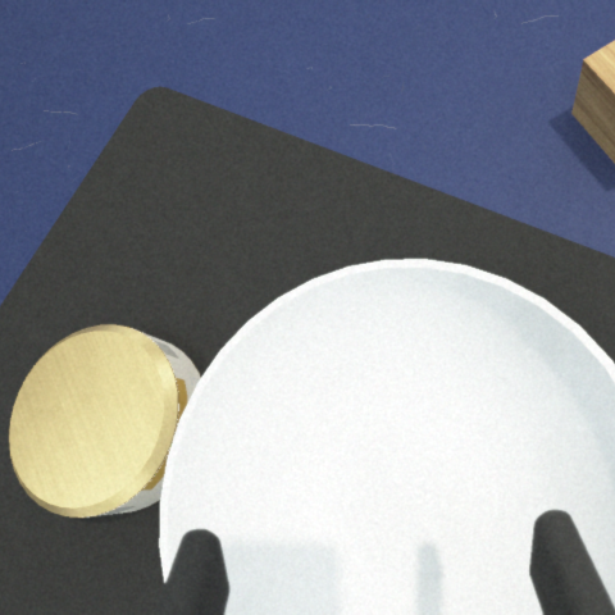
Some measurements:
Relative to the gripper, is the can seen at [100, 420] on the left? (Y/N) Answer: Y
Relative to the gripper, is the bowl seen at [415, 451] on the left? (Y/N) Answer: N
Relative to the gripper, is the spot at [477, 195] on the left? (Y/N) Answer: N
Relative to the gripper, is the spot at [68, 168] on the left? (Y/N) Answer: Y
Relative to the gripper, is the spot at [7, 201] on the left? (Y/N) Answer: Y
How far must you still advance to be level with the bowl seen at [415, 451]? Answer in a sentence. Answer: Along the gripper's pointing direction, the bowl seen at [415, 451] lies ahead of the fingertips by 10.6 cm.
